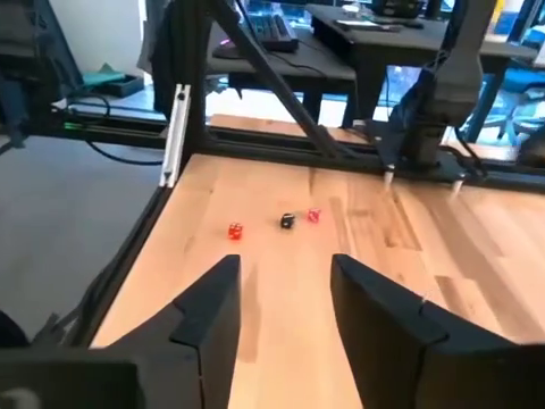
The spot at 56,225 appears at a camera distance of 5.3ft.
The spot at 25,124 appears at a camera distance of 1.8ft.
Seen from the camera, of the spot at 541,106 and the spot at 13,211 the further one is the spot at 541,106.
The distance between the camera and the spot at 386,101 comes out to 3.0ft.
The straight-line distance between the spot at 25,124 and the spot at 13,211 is 4.5ft.
